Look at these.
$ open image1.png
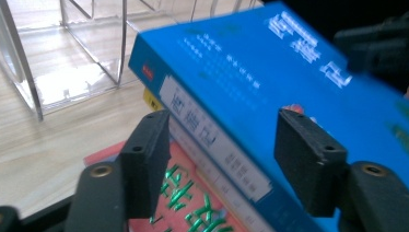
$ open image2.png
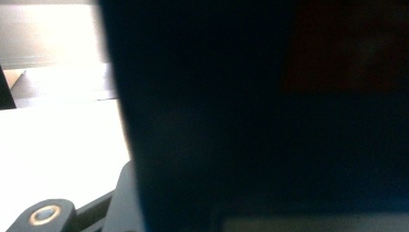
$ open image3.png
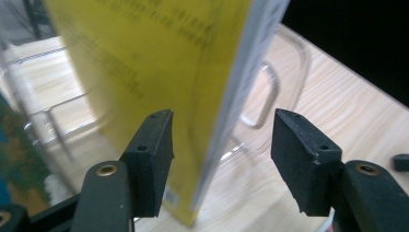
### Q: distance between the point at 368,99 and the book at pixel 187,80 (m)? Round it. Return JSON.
{"result_m": 0.37}

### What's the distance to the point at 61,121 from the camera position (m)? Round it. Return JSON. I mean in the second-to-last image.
{"result_m": 0.36}

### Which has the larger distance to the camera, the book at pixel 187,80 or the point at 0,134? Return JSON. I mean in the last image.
{"result": "point at 0,134"}

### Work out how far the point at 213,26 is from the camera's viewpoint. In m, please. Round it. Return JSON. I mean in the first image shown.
{"result_m": 0.18}

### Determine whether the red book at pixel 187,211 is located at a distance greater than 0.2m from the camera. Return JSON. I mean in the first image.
{"result": false}

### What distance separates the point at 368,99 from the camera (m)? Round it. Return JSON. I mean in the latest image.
{"result_m": 0.37}

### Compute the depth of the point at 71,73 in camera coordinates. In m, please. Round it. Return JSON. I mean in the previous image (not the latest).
{"result_m": 1.54}

